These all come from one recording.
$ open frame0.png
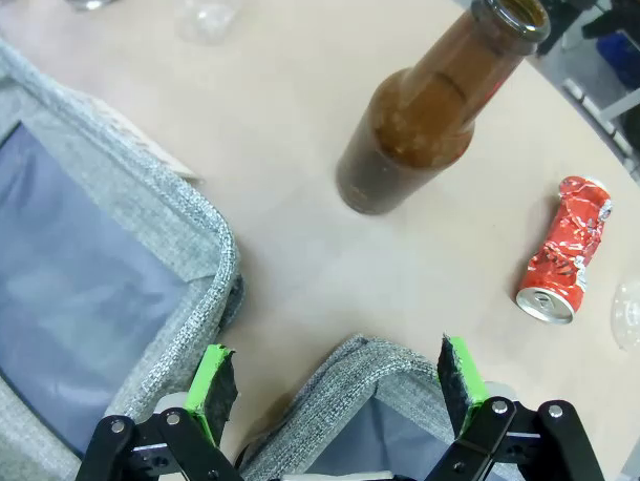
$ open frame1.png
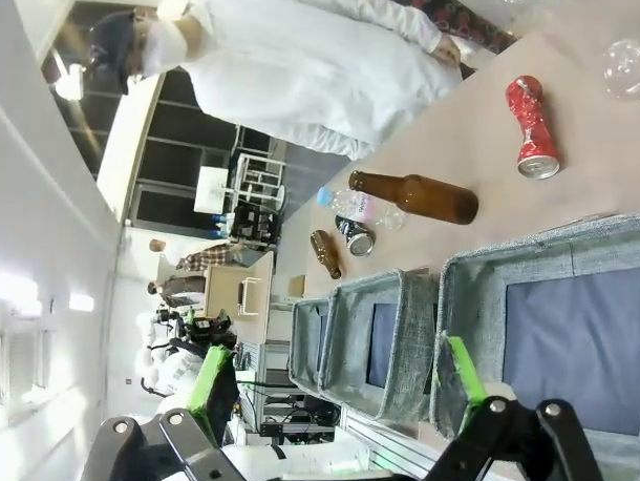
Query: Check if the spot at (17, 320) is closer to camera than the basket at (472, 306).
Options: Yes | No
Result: No
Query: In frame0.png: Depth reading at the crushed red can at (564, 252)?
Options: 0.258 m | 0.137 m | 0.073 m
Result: 0.258 m
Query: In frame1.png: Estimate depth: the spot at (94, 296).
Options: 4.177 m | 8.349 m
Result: 4.177 m
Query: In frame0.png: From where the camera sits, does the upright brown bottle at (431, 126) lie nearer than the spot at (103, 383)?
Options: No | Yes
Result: Yes
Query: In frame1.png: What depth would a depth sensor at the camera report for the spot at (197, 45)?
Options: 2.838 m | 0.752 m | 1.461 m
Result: 0.752 m
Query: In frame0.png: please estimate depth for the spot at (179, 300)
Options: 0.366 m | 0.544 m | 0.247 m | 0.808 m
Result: 0.247 m
